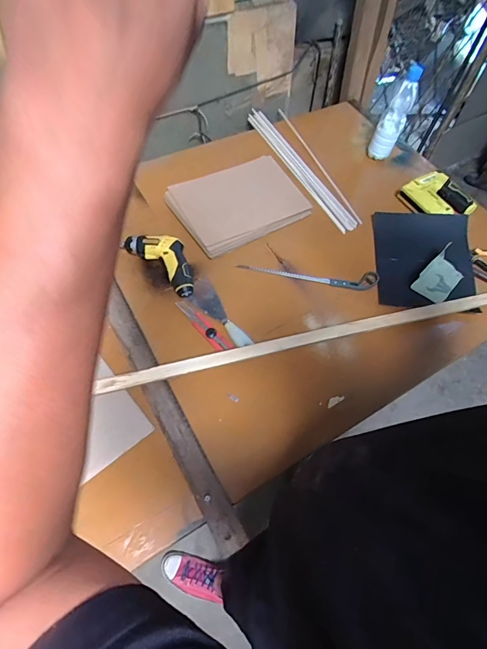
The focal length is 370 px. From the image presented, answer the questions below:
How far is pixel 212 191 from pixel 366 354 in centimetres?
50.8

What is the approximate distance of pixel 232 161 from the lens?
1113 millimetres

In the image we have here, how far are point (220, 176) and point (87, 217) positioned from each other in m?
0.797

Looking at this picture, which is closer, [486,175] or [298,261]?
[298,261]

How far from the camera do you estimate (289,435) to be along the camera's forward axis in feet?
2.368

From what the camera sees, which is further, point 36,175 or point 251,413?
point 251,413

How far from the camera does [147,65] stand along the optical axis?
0.157 m

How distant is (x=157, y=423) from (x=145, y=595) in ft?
1.649

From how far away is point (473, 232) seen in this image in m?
0.944

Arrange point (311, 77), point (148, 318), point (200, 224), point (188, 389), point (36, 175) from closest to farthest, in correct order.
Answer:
point (36, 175) → point (188, 389) → point (148, 318) → point (200, 224) → point (311, 77)

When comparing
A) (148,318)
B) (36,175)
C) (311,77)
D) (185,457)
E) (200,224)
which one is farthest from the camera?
(311,77)

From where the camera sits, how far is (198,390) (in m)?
0.704

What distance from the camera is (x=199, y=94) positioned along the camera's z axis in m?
1.104

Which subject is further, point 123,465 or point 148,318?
point 148,318

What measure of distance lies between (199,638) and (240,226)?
803 mm

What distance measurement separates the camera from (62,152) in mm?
147

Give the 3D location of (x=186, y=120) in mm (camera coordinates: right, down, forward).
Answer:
(-157, -565, 1042)

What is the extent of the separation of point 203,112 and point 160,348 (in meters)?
0.706

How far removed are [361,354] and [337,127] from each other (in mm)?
759

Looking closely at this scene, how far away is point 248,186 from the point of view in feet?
2.982

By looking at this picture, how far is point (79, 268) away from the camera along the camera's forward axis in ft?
0.523

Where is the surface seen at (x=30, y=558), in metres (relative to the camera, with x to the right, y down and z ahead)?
(-0.096, 0.106, 0.166)

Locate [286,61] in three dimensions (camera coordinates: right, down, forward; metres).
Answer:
(0.121, -0.737, 1.053)
